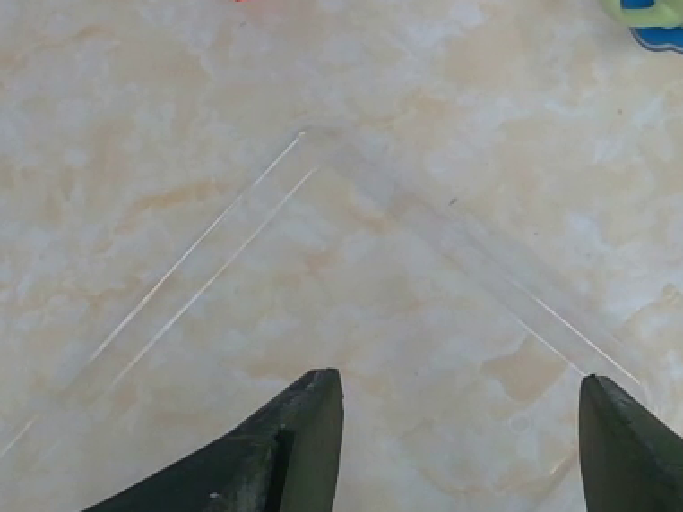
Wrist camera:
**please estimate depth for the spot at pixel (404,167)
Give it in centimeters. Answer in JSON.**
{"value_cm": 41.7}

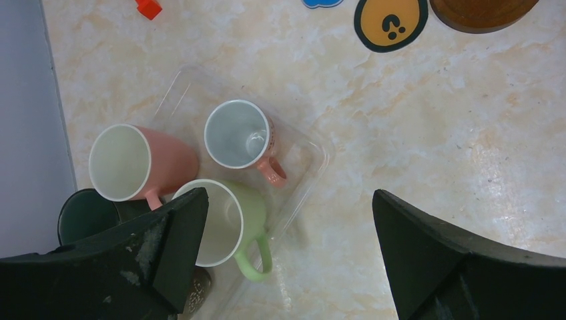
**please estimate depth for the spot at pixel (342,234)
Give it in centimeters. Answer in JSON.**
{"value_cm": 33.5}

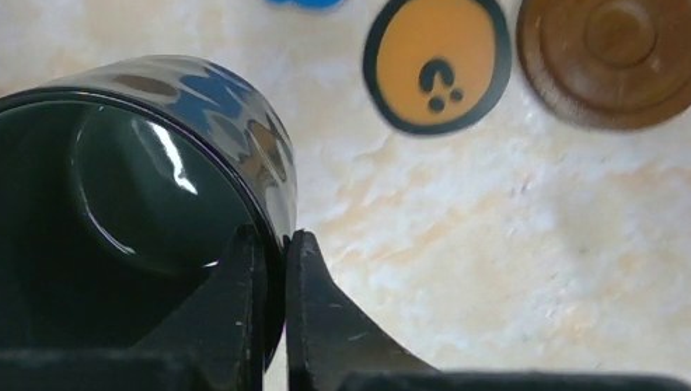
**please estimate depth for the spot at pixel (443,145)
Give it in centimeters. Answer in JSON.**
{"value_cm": 35.6}

